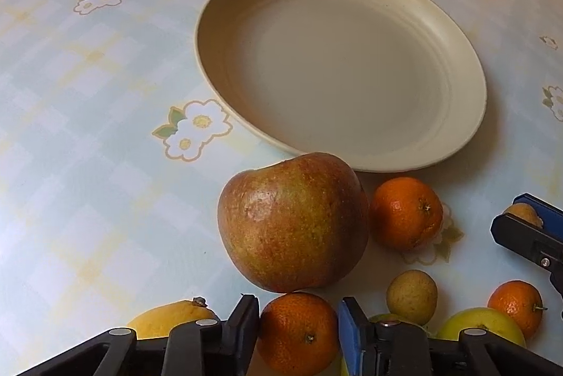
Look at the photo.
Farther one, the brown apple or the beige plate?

The beige plate.

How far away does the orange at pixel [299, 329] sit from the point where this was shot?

5.8 inches.

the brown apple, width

2.4 inches.

